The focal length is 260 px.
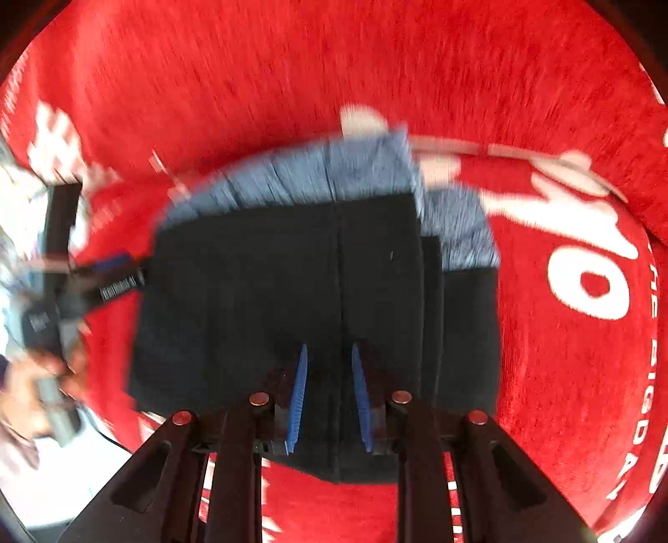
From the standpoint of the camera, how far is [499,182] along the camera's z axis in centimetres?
16.7

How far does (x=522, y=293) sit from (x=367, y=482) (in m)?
0.159

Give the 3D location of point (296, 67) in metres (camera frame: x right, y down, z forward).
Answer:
(-0.020, -0.132, 0.115)

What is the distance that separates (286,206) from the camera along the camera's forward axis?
14.3 centimetres

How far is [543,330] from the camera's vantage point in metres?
0.134

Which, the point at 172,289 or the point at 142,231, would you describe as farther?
the point at 142,231

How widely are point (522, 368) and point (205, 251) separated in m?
0.232

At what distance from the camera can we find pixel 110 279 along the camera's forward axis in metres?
0.144

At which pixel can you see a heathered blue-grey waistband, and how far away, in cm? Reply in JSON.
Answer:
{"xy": [296, 175], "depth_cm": 13.7}

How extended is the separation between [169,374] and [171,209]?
0.125m

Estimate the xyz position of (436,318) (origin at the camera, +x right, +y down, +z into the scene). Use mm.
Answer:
(57, 18, 125)

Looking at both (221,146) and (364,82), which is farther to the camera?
(221,146)

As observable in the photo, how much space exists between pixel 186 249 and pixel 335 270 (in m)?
0.109

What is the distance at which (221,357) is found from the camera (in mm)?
140

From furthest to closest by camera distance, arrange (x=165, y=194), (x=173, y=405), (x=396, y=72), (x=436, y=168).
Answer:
(x=165, y=194)
(x=436, y=168)
(x=173, y=405)
(x=396, y=72)

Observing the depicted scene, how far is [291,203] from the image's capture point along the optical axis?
0.142m

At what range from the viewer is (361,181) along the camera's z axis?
0.127 m

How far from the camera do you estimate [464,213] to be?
0.136 m
